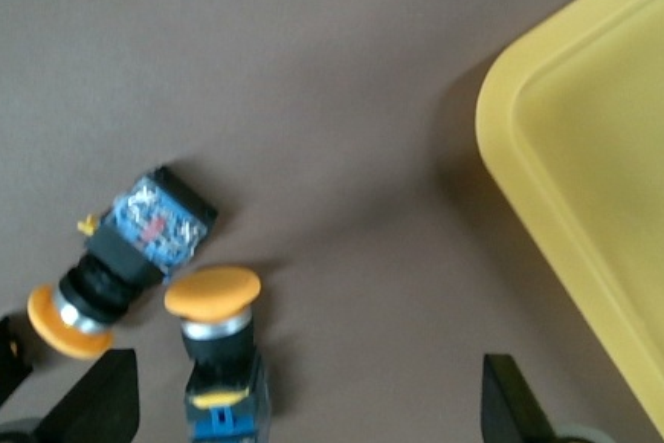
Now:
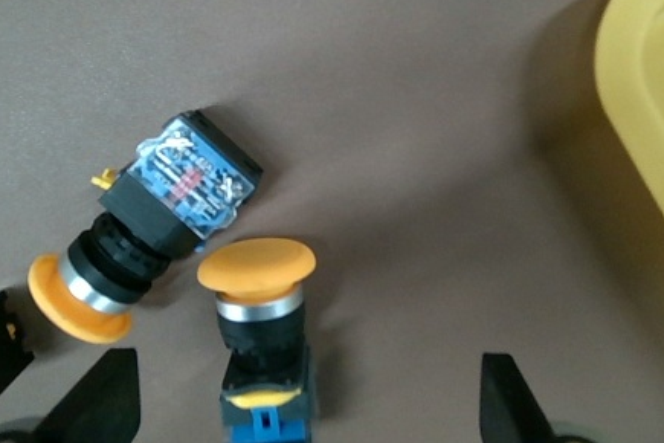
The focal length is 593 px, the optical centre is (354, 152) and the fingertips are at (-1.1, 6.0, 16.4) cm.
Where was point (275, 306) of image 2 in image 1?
[228, 325]
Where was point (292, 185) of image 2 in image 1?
[242, 223]
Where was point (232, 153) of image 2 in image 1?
[190, 202]
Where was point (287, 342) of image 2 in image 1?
[238, 353]
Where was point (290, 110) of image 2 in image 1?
[240, 162]
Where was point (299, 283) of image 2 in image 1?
[248, 305]
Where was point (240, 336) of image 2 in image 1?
[199, 350]
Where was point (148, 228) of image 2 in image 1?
[123, 266]
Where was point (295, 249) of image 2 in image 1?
[243, 278]
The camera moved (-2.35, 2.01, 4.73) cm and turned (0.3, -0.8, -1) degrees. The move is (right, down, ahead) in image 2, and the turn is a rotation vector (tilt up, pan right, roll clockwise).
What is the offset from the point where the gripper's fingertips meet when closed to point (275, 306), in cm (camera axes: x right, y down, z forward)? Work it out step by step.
In image 1: (228, 325)
Lens distortion: small
Without the rotation = (228, 325) rotated by (-0.3, 0.8, 1) degrees = (233, 326)
Shift in x = 233 − 275 = -42 px
Pixels from centre = 233 − 354 = -121 px
Depth = (focal length × move right − pixels from centre × move ahead) / shift = (593 × (-2.35) − (-121) × 4.73) / (-42) = (-1393.55 − (-572.33)) / (-42) = -821.22 / (-42) = 19.6 cm
Right of the camera = (x − centre x) × depth / focal length = (275 − 354) × 19.6 / 593 = -2.6 cm
Down from the camera = (y − centre y) × depth / focal length = (306 − 152) × 19.6 / 593 = 5.1 cm
From the fingertips = (right, down, depth) − fingertips = (-2.6, 5.1, 19.6) − (-1.1, 6.0, 16.4) = (-1.5, -0.9, 3.2) cm
Is that point where the fingertips would close? no
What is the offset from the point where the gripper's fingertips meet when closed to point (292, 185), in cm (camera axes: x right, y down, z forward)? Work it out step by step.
In image 1: (242, 223)
Lens distortion: small
Without the rotation = (242, 223) rotated by (-0.3, 0.8, 1) degrees = (249, 224)
Shift in x = 249 − 292 = -43 px
Pixels from centre = 249 − 354 = -105 px
Depth = (focal length × move right − pixels from centre × move ahead) / shift = (593 × (-2.35) − (-105) × 4.73) / (-43) = (-1393.55 − (-496.65)) / (-43) = -896.9 / (-43) = 20.9 cm
Right of the camera = (x − centre x) × depth / focal length = (292 − 354) × 20.9 / 593 = -2.2 cm
Down from the camera = (y − centre y) × depth / focal length = (185 − 152) × 20.9 / 593 = 1.2 cm
From the fingertips = (right, down, depth) − fingertips = (-2.2, 1.2, 20.9) − (-1.1, 6.0, 16.4) = (-1.1, -4.8, 4.5) cm
Is that point where the fingertips would close? no
